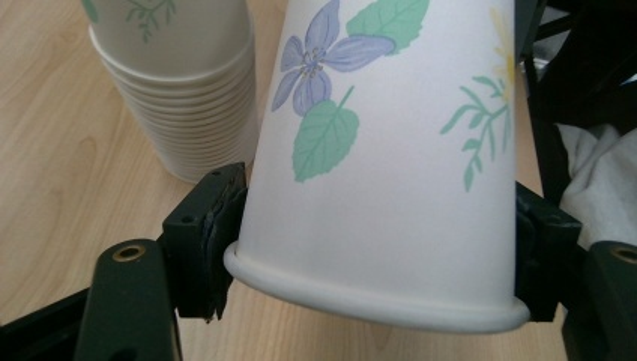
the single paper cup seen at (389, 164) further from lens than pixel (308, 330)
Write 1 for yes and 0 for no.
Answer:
0
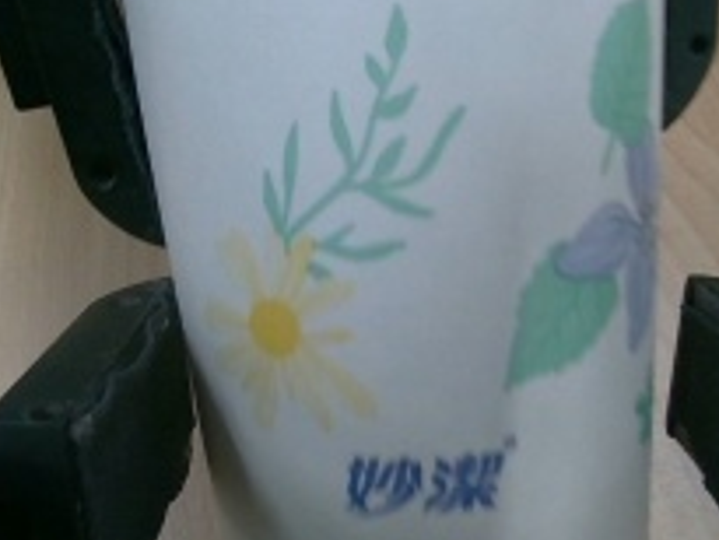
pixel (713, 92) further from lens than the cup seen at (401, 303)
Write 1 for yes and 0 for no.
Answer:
1
